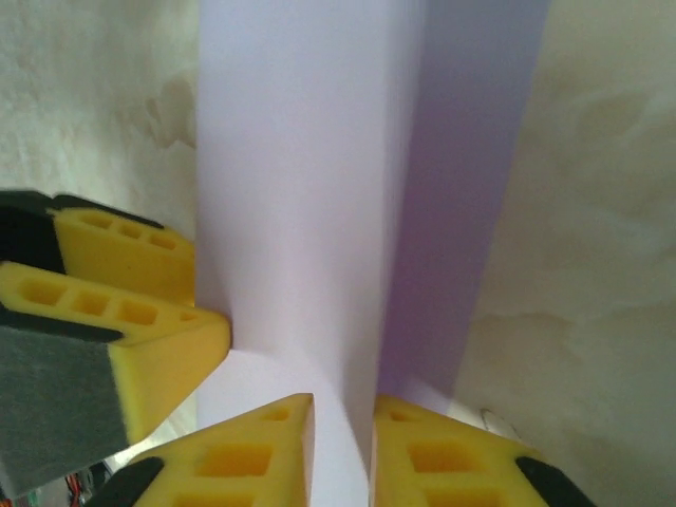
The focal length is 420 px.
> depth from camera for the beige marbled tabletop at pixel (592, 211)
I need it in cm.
It's roughly 7.3 cm from the lens.
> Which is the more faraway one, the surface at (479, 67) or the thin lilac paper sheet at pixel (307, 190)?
The thin lilac paper sheet at pixel (307, 190) is farther.
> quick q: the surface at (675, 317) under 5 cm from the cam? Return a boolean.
False
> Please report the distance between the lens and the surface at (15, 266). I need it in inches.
4.3 in from the camera.
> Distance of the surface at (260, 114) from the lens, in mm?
I'd estimate 110 mm.
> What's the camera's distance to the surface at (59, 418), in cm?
10.4 cm from the camera.
